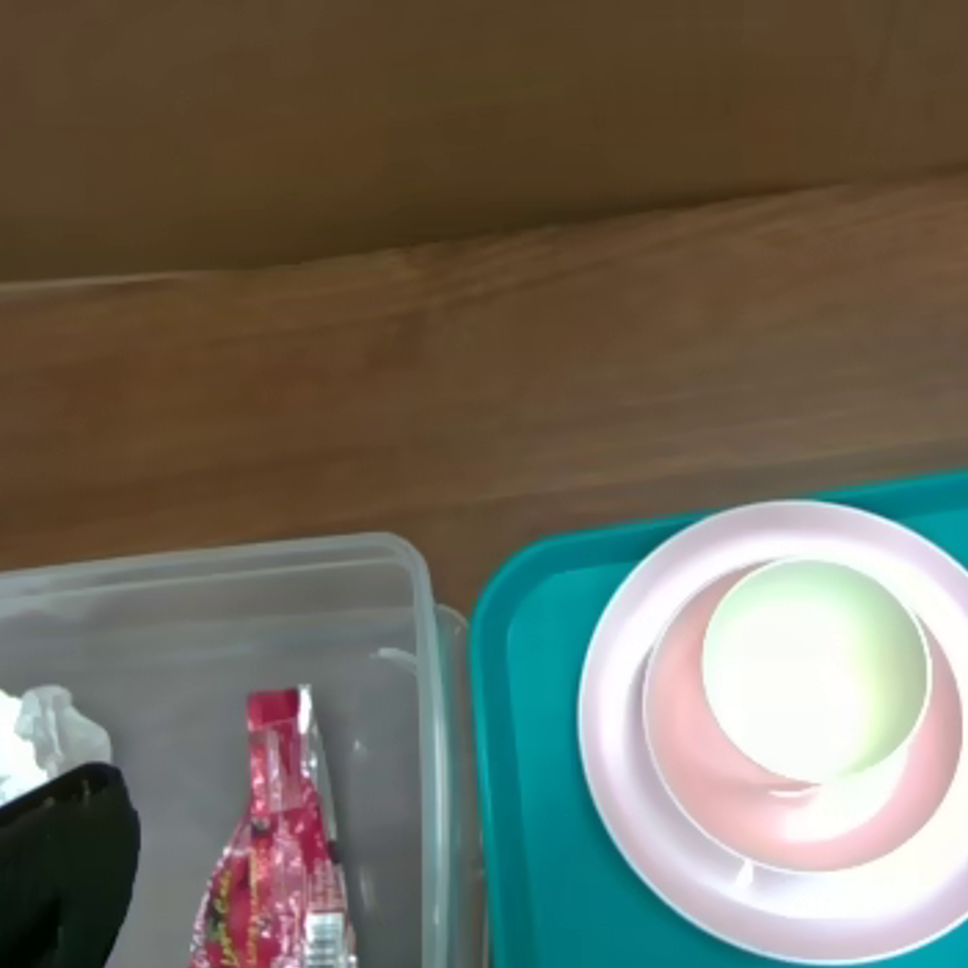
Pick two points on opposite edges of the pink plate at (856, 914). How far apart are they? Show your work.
Actual size ≈ 18.2 cm
Edge pixels: (712, 931), (900, 528)
Apparent size = √((900 − 712)² + (931 − 528)²) = 445 px
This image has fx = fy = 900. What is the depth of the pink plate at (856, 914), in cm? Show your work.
Depth = focal length × actual size / apparent size = 900 × 18.2 / 445 = 36.8 cm
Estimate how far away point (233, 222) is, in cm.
51.0
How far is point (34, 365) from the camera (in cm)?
51.8
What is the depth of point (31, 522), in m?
0.477
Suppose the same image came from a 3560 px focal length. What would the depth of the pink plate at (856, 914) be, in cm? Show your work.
Depth = focal length × actual size / apparent size = 3560 × 18.2 / 445 = 145.6 cm
